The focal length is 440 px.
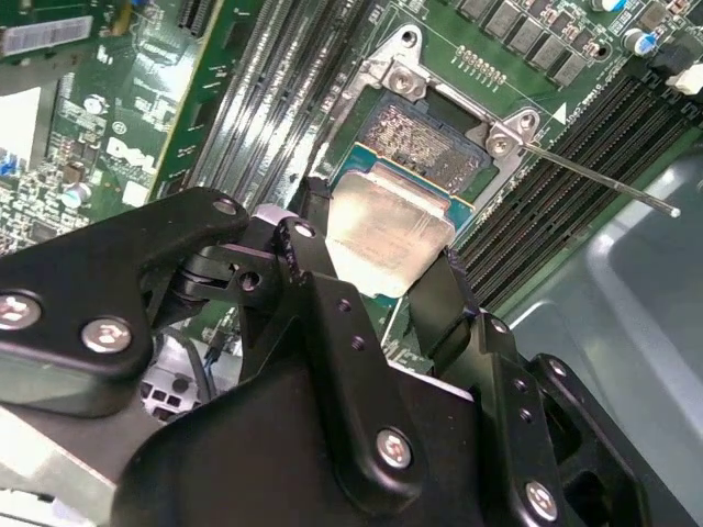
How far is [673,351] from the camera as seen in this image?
14.7cm

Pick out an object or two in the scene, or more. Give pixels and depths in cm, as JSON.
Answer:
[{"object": "small square silver-topped cpu", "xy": [385, 224], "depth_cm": 14.2}]

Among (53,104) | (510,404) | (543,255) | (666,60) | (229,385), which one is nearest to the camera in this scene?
(510,404)

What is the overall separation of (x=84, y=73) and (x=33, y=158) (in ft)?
0.149

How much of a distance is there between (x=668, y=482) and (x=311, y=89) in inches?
6.91

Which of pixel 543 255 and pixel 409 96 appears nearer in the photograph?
pixel 409 96

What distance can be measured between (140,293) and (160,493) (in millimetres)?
31

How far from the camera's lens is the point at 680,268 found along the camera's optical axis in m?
0.160

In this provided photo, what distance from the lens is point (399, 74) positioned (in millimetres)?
154

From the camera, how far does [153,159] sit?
185 millimetres

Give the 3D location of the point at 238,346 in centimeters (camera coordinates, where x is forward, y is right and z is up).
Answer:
(25.0, -6.3, -4.9)

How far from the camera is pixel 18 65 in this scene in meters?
0.116

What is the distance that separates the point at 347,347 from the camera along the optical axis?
2.97 inches

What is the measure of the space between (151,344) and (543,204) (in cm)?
17.1

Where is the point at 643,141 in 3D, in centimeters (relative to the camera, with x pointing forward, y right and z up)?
(16.9, 11.5, 4.7)

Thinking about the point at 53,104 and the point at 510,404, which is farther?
the point at 53,104

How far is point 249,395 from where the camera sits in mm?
66

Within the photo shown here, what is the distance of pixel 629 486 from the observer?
83 mm
